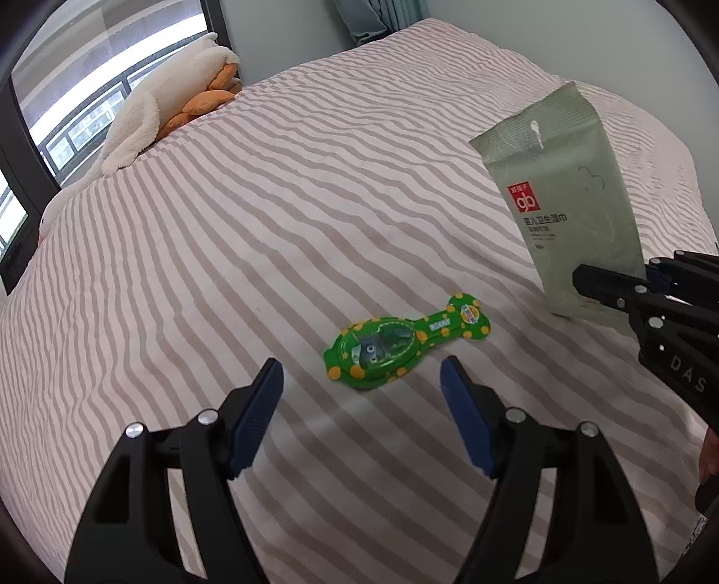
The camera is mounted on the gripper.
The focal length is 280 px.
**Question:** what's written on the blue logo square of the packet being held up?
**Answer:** the logo square is actually red, not blue, and it says gb.

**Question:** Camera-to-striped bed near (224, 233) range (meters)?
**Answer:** ~0.238 metres

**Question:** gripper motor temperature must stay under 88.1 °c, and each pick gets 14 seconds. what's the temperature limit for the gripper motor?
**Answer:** the gripper motor has to stay under 88.1 °c.

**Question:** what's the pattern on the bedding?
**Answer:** it has wavy-looking grey-brown stripes on a pale background.

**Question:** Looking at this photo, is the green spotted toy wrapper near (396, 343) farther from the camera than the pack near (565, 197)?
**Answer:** yes

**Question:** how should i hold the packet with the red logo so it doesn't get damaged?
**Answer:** grip it gently but firmly near an edge, so the soft packaging isn't crushed or torn.

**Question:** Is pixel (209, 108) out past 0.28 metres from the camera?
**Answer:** yes

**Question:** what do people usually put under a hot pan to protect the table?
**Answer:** a trivet or heat mat

